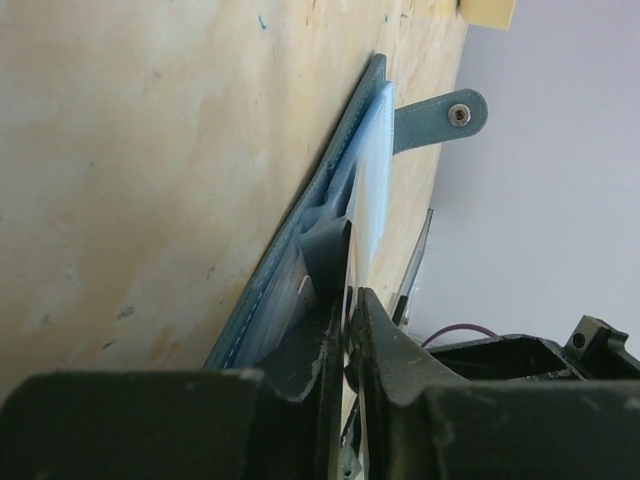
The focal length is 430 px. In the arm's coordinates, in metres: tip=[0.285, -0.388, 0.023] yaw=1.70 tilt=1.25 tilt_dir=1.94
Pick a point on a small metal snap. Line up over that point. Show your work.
Small metal snap: at (458, 114)
Spot straight below the gripper: (310, 286)
Gap right in the picture: about 0.092 m
Gap up in the picture: about 0.034 m
Picture right, in the arm's axes = (cos(yaw), sin(yaw)) = (cos(1.70), sin(1.70)) = (-0.129, 0.992)
Picture up, in the arm's axes = (-sin(yaw), cos(yaw)) = (-0.992, -0.129)
Move = gap right * picture right + gap up * picture up = 0.092 * (-0.129, 0.992) + 0.034 * (-0.992, -0.129) = (-0.046, 0.087) m
New position = tip + move = (0.285, -0.388) + (-0.046, 0.087) = (0.239, -0.301) m
Length of the move = sqrt((-0.046)^2 + 0.087^2) = 0.098 m
Lined up before the move (within 0.02 m)? 0.098 >= 0.02, so no
